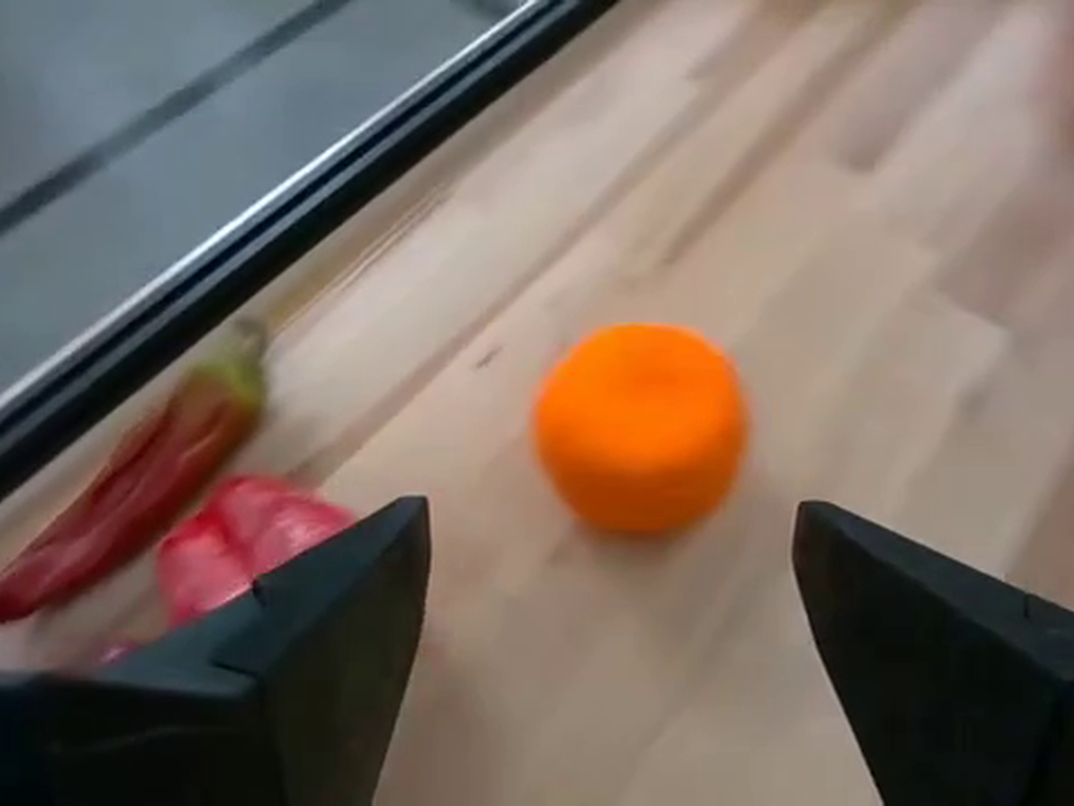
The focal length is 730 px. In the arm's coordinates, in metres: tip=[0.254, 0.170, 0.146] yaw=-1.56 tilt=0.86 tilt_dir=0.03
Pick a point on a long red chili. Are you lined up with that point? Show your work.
Long red chili: pixel (124, 498)
Spot straight below the gripper: (604, 693)
Offset right in the picture ≈ -0.177 m
Offset up in the picture ≈ 0.065 m
Picture right, in the arm's axes = (cos(yaw), sin(yaw)) = (cos(-1.56), sin(-1.56)) = (0.011, -1.000)
Picture up, in the arm's axes = (-sin(yaw), cos(yaw)) = (1.000, 0.011)
Move = offset right · picture right + offset up · picture up = -0.177 · (0.011, -1.000) + 0.065 · (1.000, 0.011) = (0.063, 0.178) m
Target = tip + move = (0.254, 0.170) + (0.063, 0.178) = (0.317, 0.348) m
Distance to move = √(0.063² + 0.178²) = 0.189 m
Lined up (within 0.02 m)? 0.189 ≥ 0.02, so no
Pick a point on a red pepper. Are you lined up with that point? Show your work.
Red pepper: pixel (242, 538)
Spot straight below the gripper: (604, 693)
Offset right in the picture ≈ -0.121 m
Offset up in the picture ≈ 0.043 m
Picture right, in the arm's axes = (cos(yaw), sin(yaw)) = (cos(-1.56), sin(-1.56)) = (0.011, -1.000)
Picture up, in the arm's axes = (-sin(yaw), cos(yaw)) = (1.000, 0.011)
Move = offset right · picture right + offset up · picture up = -0.121 · (0.011, -1.000) + 0.043 · (1.000, 0.011) = (0.042, 0.121) m
Target = tip + move = (0.254, 0.170) + (0.042, 0.121) = (0.296, 0.291) m
Distance to move = √(0.042² + 0.121²) = 0.128 m
Lined up (within 0.02 m)? 0.128 ≥ 0.02, so no
